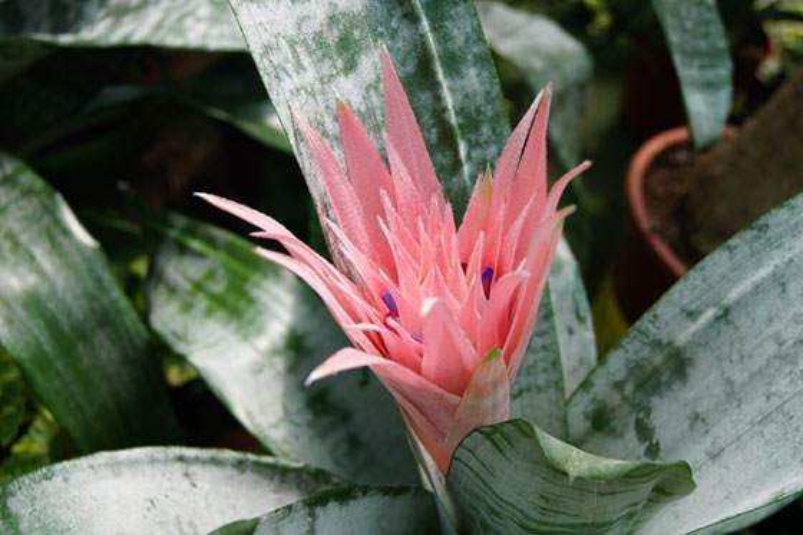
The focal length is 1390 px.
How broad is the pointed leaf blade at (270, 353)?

Approximately 6.6cm.

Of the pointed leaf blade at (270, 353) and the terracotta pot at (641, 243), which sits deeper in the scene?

The terracotta pot is farther.

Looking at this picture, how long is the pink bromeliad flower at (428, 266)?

Roughly 16.2cm.

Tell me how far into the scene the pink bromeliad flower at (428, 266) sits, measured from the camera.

It's 52.9cm away.

